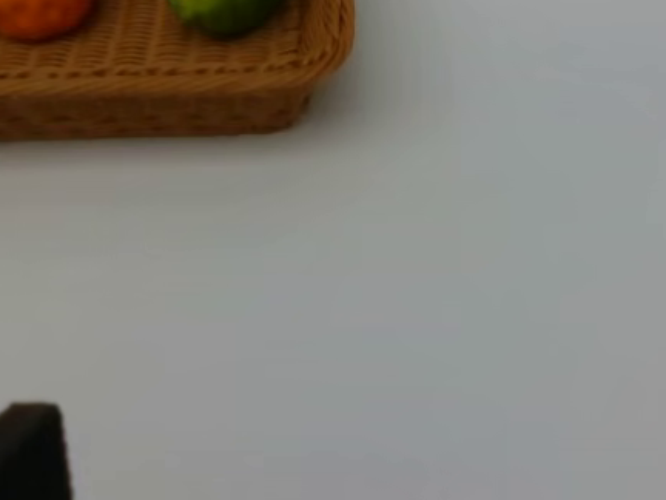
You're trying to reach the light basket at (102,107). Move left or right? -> left
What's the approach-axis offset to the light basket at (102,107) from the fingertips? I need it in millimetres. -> 398 mm
